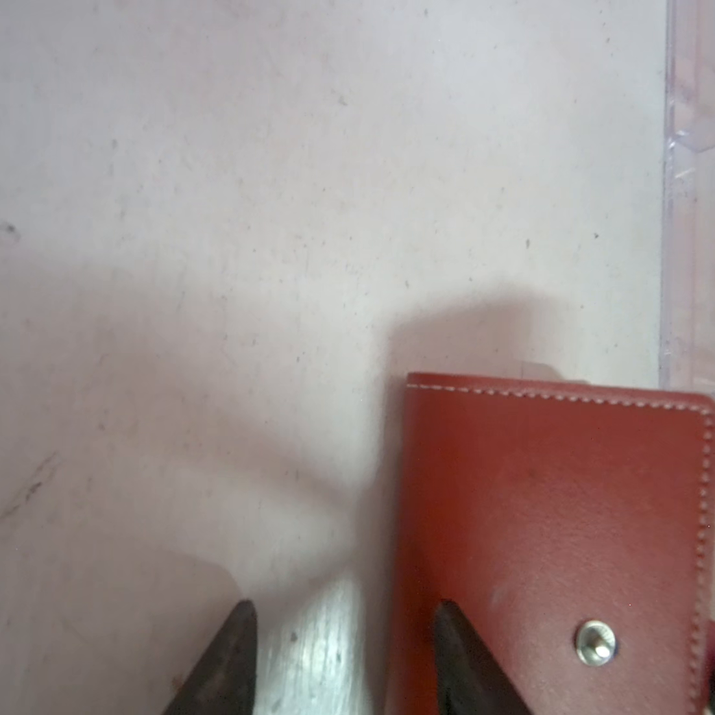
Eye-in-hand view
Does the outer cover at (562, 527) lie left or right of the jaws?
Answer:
right
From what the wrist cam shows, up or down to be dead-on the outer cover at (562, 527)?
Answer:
up
